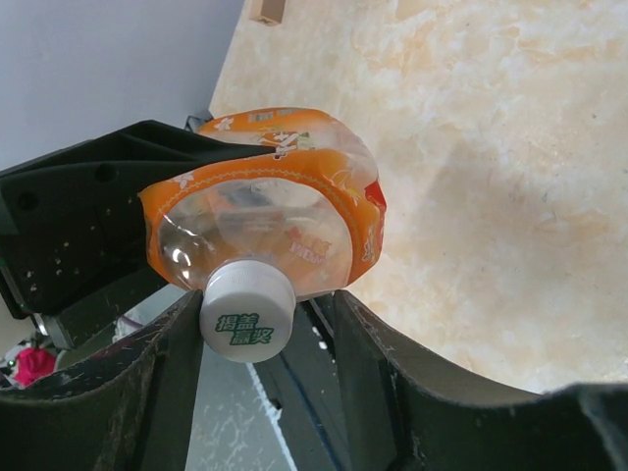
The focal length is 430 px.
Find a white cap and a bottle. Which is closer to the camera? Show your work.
White cap: pixel (247, 311), depth ≈ 12.8 cm
Bottle: pixel (264, 221), depth ≈ 16.4 cm
Comparison: 12.8 < 16.4
Closer to the camera: white cap
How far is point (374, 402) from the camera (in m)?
0.084
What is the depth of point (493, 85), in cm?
28.2
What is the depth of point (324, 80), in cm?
43.8
